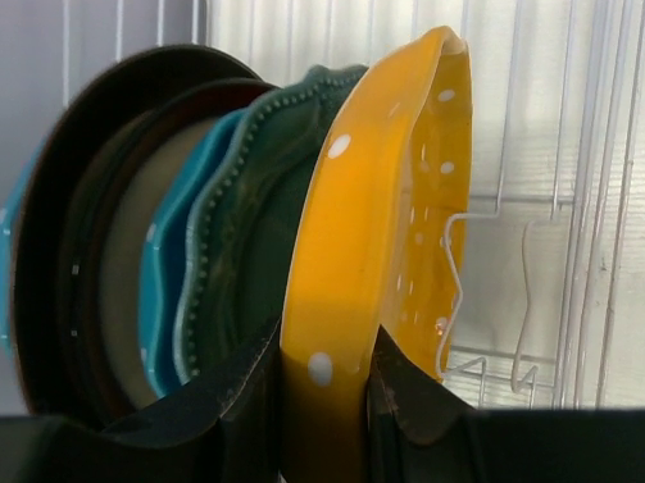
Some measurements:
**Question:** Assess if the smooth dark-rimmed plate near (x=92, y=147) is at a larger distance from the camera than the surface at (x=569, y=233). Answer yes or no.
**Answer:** No.

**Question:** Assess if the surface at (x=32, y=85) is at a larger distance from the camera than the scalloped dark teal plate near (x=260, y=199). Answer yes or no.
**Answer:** Yes.

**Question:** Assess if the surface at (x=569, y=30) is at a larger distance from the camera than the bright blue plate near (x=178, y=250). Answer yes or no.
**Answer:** Yes.

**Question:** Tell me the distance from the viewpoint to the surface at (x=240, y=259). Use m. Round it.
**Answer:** 0.18

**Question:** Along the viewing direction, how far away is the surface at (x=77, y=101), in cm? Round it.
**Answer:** 19

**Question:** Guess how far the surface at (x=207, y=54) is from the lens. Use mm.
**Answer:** 237

